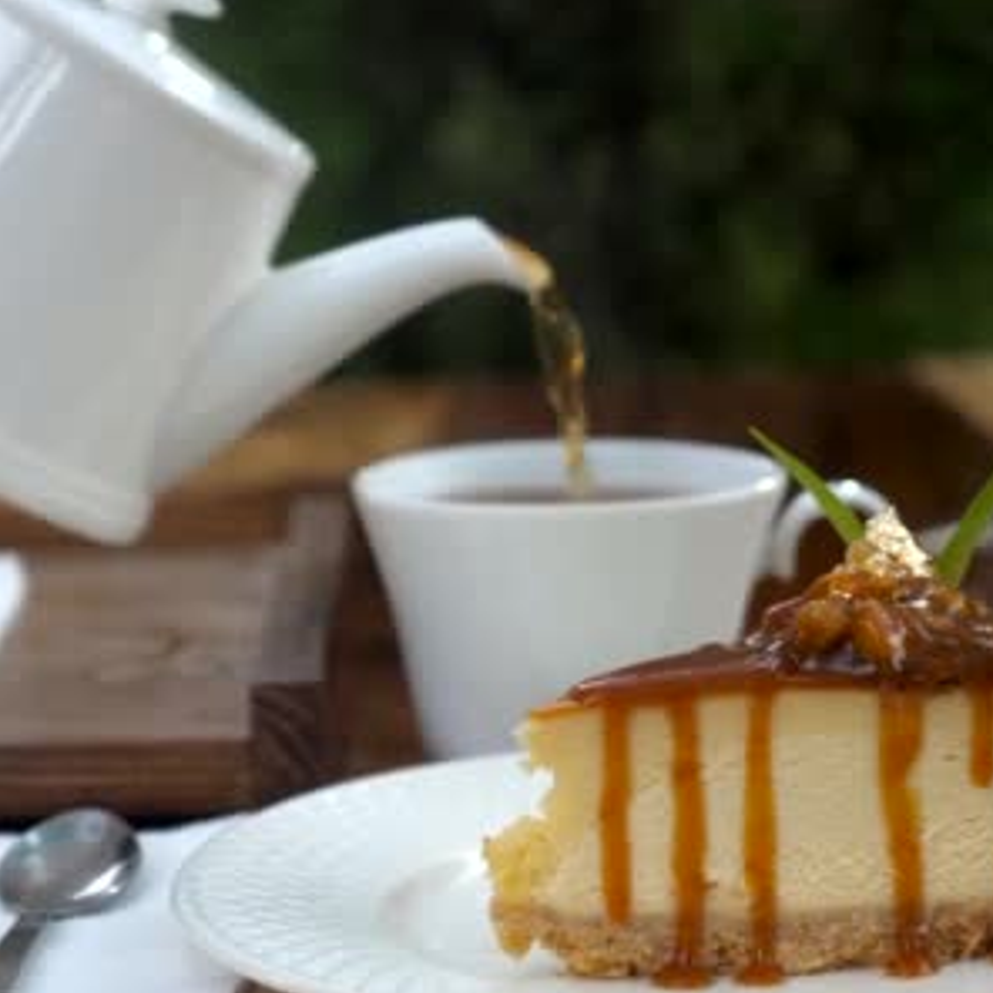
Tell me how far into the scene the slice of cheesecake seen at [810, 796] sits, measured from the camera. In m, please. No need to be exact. 0.73 m
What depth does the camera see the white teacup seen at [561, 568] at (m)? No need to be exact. 0.86 m
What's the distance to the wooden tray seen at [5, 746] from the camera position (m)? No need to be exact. 0.84 m
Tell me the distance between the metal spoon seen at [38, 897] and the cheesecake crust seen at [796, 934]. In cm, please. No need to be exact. 14 cm
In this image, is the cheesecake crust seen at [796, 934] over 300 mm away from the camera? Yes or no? yes
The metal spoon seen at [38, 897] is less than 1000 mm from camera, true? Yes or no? yes
